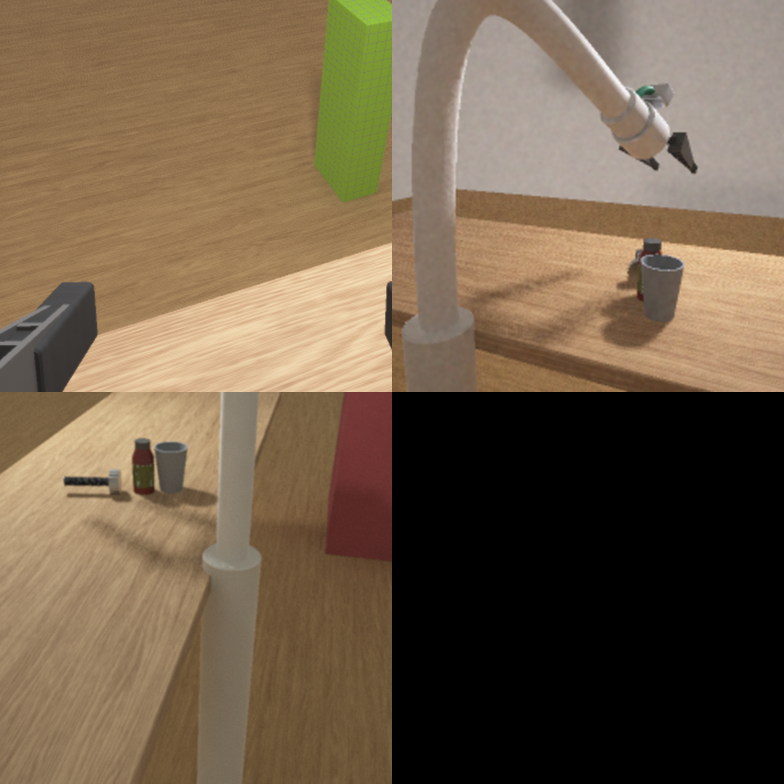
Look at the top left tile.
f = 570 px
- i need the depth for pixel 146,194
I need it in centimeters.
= 172.5
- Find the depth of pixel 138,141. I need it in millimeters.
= 1929
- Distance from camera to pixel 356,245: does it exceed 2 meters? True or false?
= False.
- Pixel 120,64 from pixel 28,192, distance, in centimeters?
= 77.6
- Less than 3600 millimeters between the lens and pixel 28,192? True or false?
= True.
